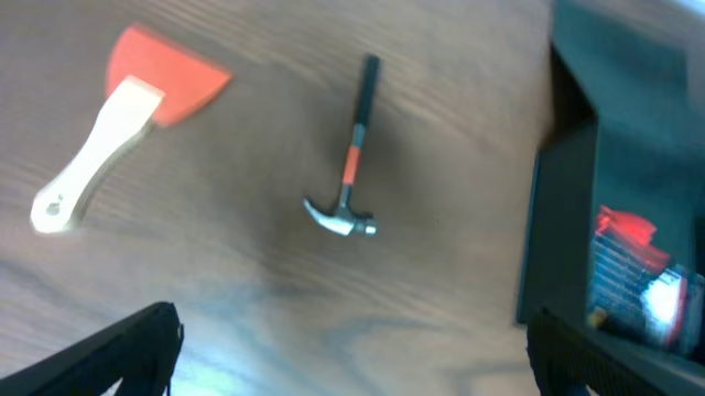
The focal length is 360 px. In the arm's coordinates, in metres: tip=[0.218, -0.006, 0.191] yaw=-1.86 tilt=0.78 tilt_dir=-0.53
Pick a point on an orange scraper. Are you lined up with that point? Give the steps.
Orange scraper: pixel (165, 81)
Going straight down, the gripper lands at: (295, 313)
Gap right in the image ≈ -0.121 m
Gap up in the image ≈ 0.186 m
Image right, in the arm's axes = (cos(yaw), sin(yaw)) = (cos(-1.86), sin(-1.86)) = (-0.285, -0.958)
Image up, in the arm's axes = (-sin(yaw), cos(yaw)) = (0.958, -0.285)
Move = gap right · image right + gap up · image up = -0.121 · (-0.285, -0.958) + 0.186 · (0.958, -0.285) = (0.213, 0.063) m
New position = tip + move = (0.218, -0.006) + (0.213, 0.063) = (0.431, 0.057) m
Length of the move = √(0.213² + 0.063²) = 0.222 m
Lined up (within 0.02 m)? 0.222 ≥ 0.02, so no
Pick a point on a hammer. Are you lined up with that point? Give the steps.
Hammer: pixel (346, 221)
Going straight down, the gripper lands at: (295, 313)
Gap right in the image ≈ 0.038 m
Gap up in the image ≈ 0.074 m
Image right, in the arm's axes = (cos(yaw), sin(yaw)) = (cos(-1.86), sin(-1.86)) = (-0.285, -0.958)
Image up, in the arm's axes = (-sin(yaw), cos(yaw)) = (0.958, -0.285)
Move = gap right · image right + gap up · image up = 0.038 · (-0.285, -0.958) + 0.074 · (0.958, -0.285) = (0.060, -0.057) m
New position = tip + move = (0.218, -0.006) + (0.060, -0.057) = (0.278, -0.063) m
Length of the move = √(0.060² + (-0.057)²) = 0.083 m
Lined up (within 0.02 m)? 0.083 ≥ 0.02, so no
